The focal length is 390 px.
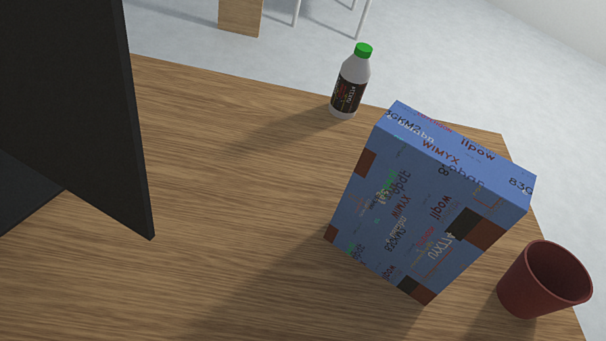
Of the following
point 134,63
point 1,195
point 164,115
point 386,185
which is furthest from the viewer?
point 134,63

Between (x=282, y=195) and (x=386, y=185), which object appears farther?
(x=282, y=195)

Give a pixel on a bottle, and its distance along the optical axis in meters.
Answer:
[352, 82], 0.676 meters

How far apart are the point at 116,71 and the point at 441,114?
1910mm

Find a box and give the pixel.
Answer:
(426,203)

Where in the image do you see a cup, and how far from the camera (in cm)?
[550, 274], 53.3 cm

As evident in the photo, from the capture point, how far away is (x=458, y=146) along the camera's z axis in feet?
1.30

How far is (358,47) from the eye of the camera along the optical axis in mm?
649

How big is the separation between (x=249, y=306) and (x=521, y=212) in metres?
0.31

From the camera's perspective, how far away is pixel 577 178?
1.83m

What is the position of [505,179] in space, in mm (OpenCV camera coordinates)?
(197, 9, 376)

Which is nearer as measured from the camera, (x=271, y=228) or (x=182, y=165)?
(x=271, y=228)

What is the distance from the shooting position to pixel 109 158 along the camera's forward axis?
0.34m

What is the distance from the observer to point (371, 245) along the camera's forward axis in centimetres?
49.9

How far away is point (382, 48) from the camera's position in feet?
7.51

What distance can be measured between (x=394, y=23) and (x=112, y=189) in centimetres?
251.9

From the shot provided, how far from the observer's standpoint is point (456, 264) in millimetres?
437

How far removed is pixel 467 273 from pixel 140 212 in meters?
0.45

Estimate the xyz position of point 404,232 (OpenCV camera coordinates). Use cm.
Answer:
(11.9, 7.3, 45.3)

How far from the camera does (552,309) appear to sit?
18.97 inches
